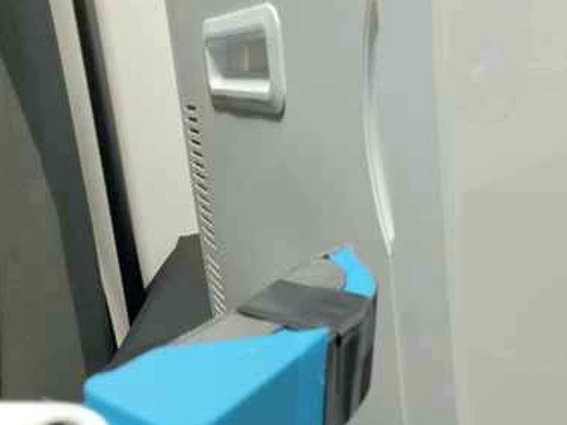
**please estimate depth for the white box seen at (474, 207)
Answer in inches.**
9in

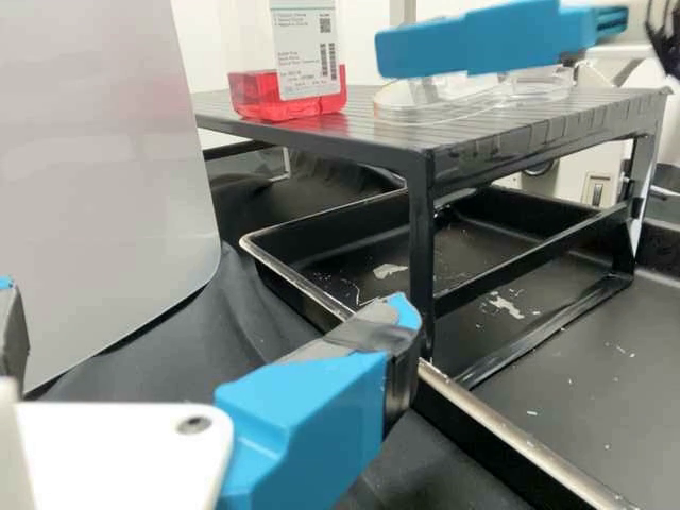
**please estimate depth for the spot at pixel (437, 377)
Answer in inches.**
9in

